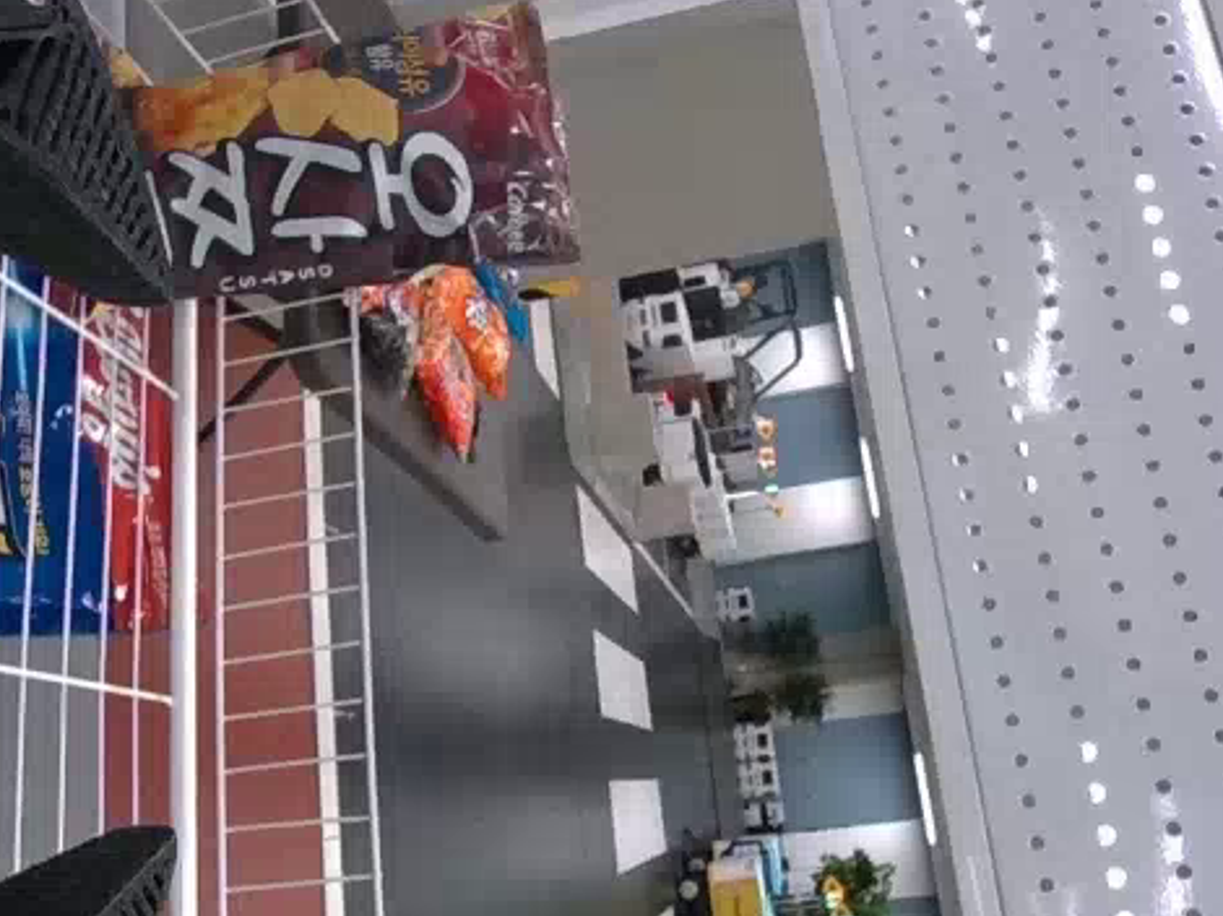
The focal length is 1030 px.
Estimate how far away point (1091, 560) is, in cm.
42.0
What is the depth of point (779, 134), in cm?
204.4
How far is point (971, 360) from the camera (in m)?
0.448
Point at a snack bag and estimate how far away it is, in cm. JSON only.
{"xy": [365, 162], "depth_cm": 47.1}
